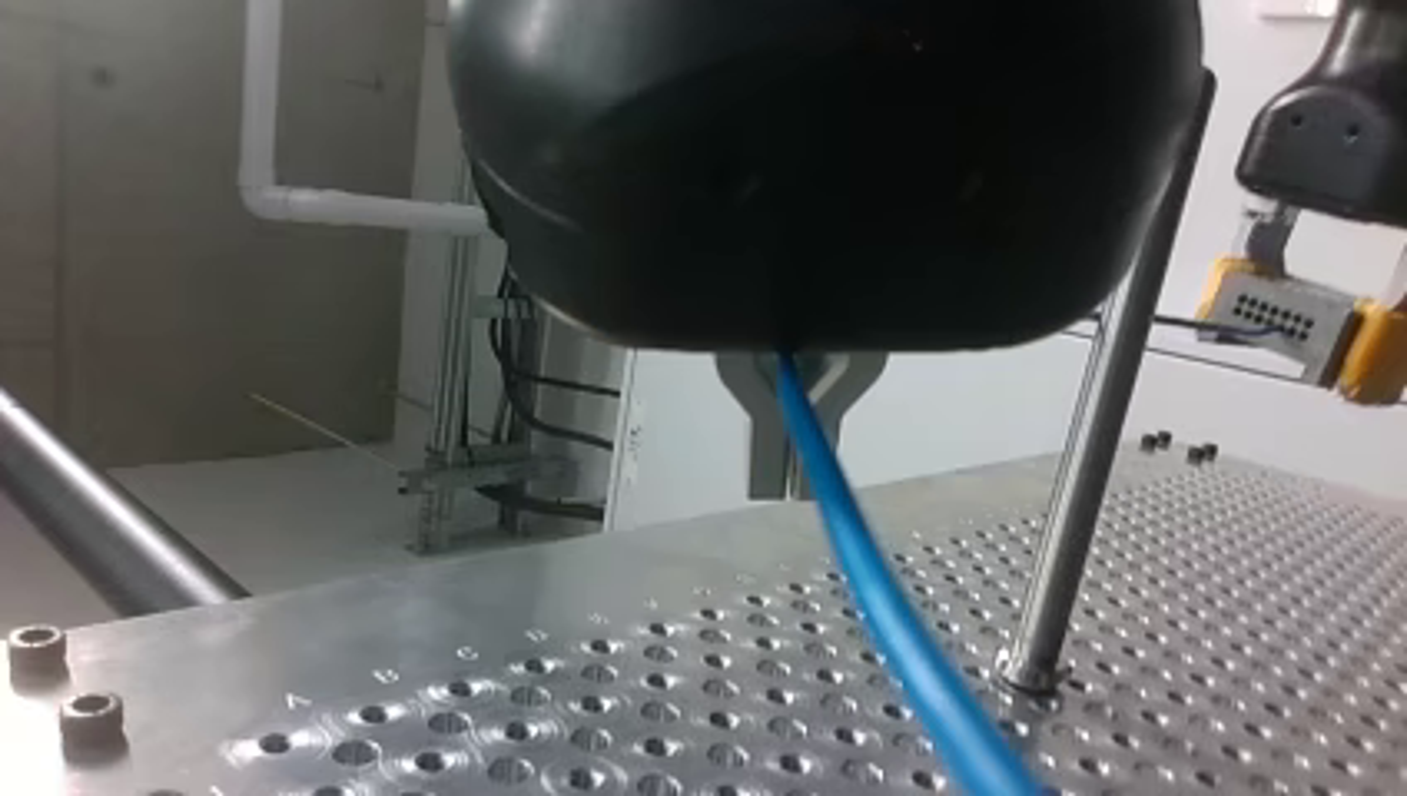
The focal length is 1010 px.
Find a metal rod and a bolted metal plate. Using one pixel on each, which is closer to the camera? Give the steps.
Metal rod: at (154, 575), depth: about 30.9 cm
Bolted metal plate: at (648, 664), depth: about 24.1 cm
Compare the depths: 24.1 < 30.9
Answer: bolted metal plate
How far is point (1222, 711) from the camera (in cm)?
27.0
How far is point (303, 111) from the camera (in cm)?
220.4
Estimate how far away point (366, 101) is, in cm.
231.2
